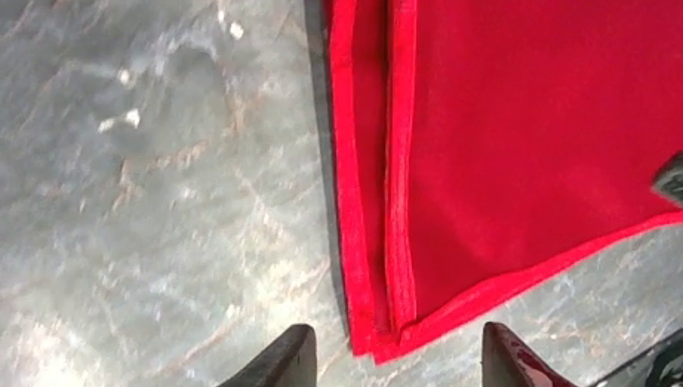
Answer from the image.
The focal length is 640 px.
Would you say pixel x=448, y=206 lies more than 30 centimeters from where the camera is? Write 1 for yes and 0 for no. 0
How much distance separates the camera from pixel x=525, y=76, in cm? 21
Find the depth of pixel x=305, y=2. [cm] 16
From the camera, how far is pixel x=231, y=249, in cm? 19
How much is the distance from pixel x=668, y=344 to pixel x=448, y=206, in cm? 31
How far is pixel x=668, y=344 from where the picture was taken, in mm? 437
